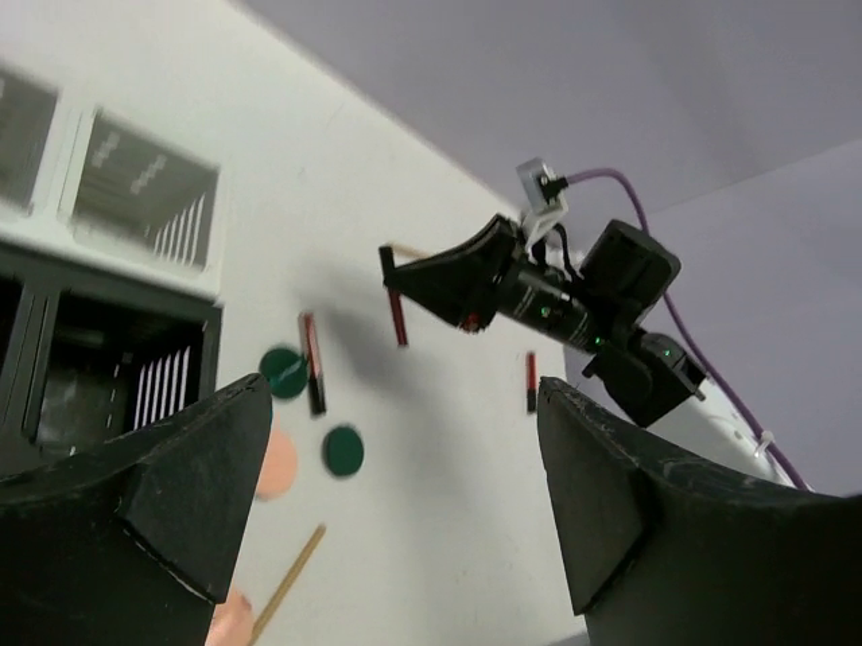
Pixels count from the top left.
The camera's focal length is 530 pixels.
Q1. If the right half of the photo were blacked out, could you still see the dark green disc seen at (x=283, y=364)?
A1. Yes.

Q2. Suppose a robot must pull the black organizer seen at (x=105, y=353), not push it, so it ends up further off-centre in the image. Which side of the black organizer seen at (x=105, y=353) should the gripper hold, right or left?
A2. Left.

